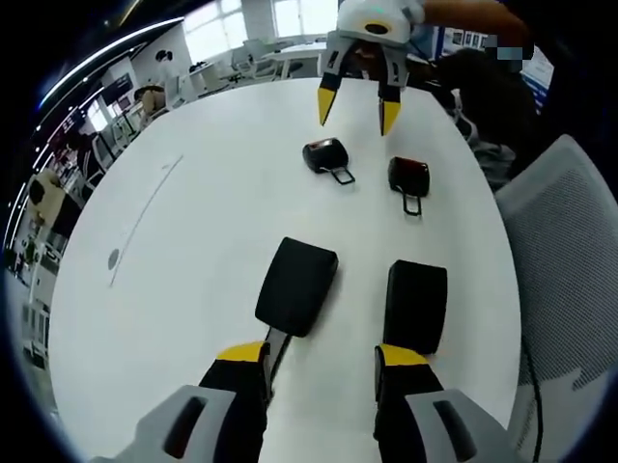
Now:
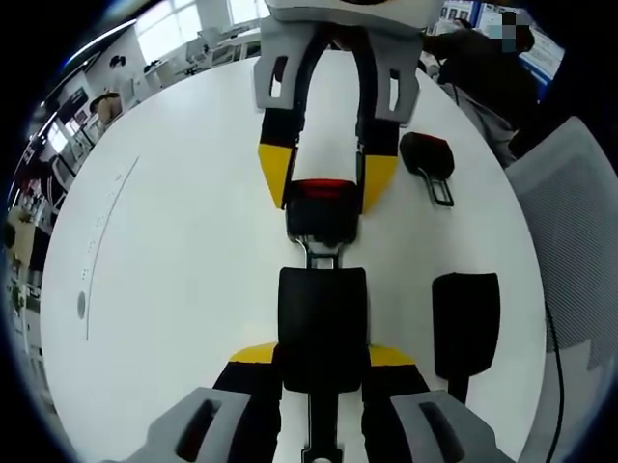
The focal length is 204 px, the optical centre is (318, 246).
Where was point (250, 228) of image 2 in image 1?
[262, 219]
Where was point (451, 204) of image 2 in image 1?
[419, 214]
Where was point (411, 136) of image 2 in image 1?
[394, 160]
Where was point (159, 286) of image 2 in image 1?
[187, 252]
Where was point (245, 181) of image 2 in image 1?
[264, 187]
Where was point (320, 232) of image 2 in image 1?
moved
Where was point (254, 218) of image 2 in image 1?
[265, 213]
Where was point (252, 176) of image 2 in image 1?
[269, 183]
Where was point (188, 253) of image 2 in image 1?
[214, 231]
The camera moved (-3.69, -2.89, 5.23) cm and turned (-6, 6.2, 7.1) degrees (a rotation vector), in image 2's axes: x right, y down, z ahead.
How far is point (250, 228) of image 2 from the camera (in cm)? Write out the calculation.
In image 1: (262, 219)
Lens distortion: small
Without the rotation = (262, 219) rotated by (6, -6.2, -7.1) degrees = (232, 204)
Disparity in y = 204 - 228 = -24 px
Pixels from centre = 204 - 246 = -42 px
Depth = (focal length * move down - pixels from centre * move ahead) / disparity = (204 * (-2.89) - (-42) * 5.23) / (-24) = (-589.56 - (-219.66)) / (-24) = -369.9 / (-24) = 15.4 cm
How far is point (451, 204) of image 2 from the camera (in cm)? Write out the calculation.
In image 1: (419, 214)
Lens distortion: too large to triangulate
Estimated depth: about 15.9 cm
